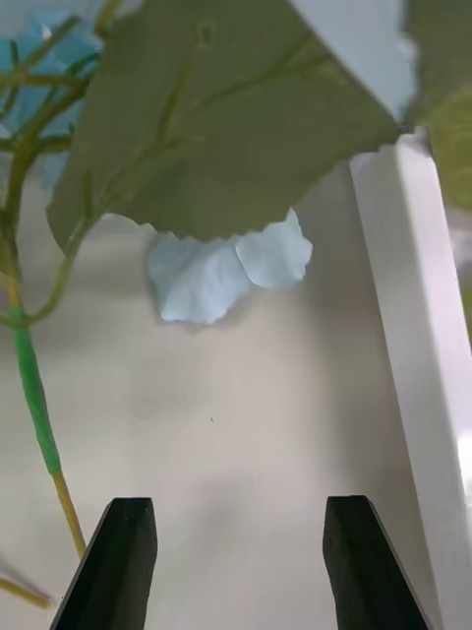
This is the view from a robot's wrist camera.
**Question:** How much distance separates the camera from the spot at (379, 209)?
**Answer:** 11.9 cm

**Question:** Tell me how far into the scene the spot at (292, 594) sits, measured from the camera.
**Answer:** 15.3 cm

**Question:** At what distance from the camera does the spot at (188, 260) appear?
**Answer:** 13.2 cm

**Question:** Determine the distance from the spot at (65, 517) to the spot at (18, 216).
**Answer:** 10.7 cm

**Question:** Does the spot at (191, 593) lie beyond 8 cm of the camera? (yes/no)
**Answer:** yes

